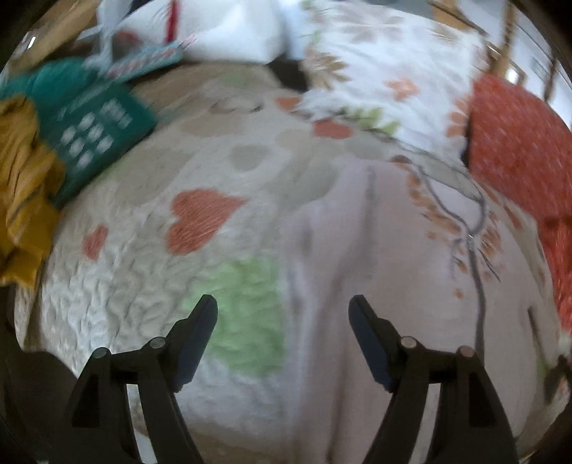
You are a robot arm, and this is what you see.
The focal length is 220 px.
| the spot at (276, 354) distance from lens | 15.0 cm |
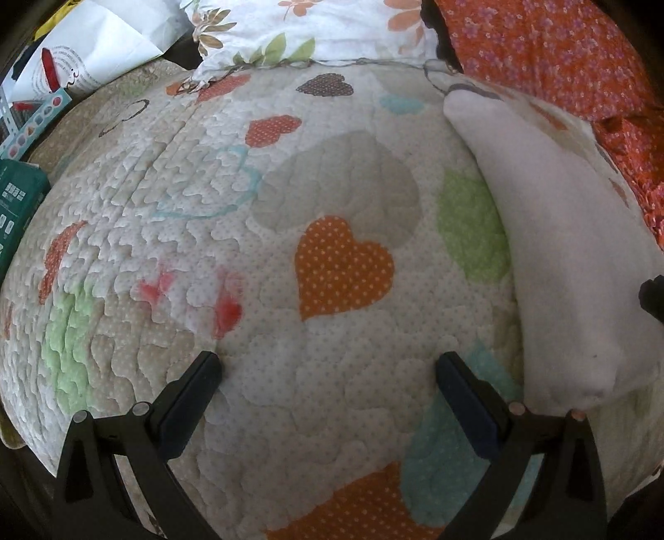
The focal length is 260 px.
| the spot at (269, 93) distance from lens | 25.3 cm |
